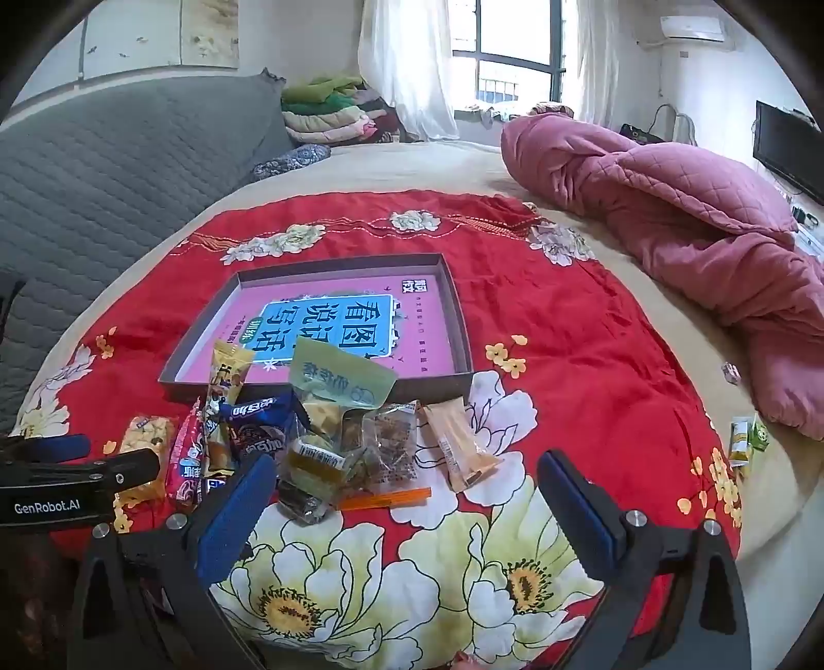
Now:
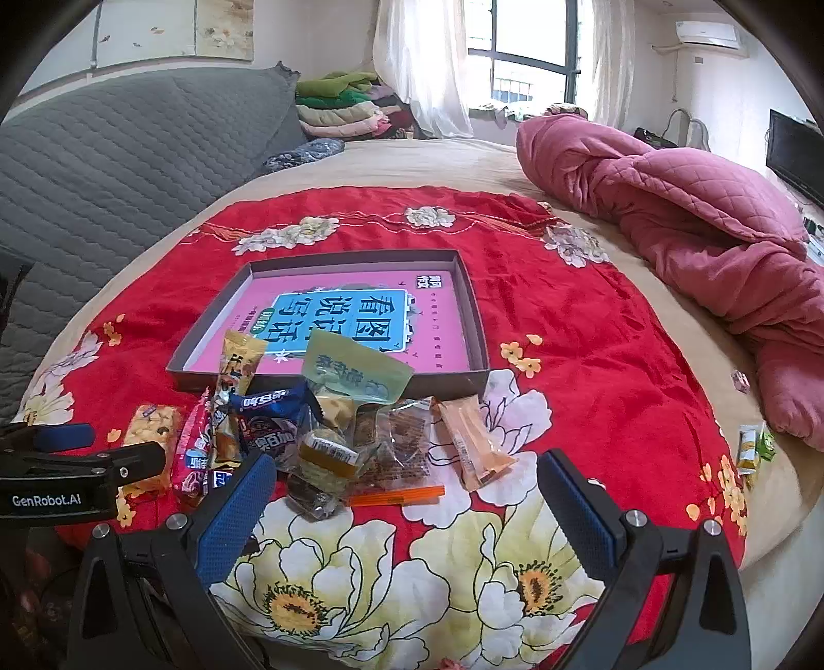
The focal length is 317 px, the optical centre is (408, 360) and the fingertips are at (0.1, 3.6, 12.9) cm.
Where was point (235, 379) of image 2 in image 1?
[225, 388]
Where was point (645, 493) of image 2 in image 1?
[635, 490]
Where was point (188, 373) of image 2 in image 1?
[179, 384]
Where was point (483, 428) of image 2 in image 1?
[469, 430]
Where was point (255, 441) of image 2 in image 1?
[246, 449]
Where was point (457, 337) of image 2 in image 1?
[442, 341]
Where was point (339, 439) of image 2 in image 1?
[326, 445]
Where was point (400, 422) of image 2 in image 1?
[386, 427]
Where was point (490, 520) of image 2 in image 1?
[477, 520]
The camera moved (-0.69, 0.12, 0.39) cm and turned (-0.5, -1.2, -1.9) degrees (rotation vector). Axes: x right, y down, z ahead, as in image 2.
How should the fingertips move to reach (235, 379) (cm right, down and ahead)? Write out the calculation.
Match in image 1: (225, 388)
Lens distortion: too large to triangulate
Depth ≈ 21.6 cm
Right of the camera ≈ -13.2 cm
Down from the camera ≈ 1.4 cm
Offset = (right, down, depth) - fingertips = (-13.2, 1.4, 21.6) - (0.1, 3.6, 12.9) = (-13.3, -2.2, 8.7) cm
Would the fingertips close on that exact spot? no
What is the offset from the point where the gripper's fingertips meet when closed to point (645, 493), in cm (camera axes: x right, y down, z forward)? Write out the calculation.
Match in image 1: (635, 490)
Lens distortion: too large to triangulate
Depth ≈ 18.5 cm
Right of the camera ≈ 19.0 cm
Down from the camera ≈ 10.7 cm
Offset = (right, down, depth) - fingertips = (19.0, 10.7, 18.5) - (0.1, 3.6, 12.9) = (18.9, 7.1, 5.6) cm
Would the fingertips close on that exact spot? no
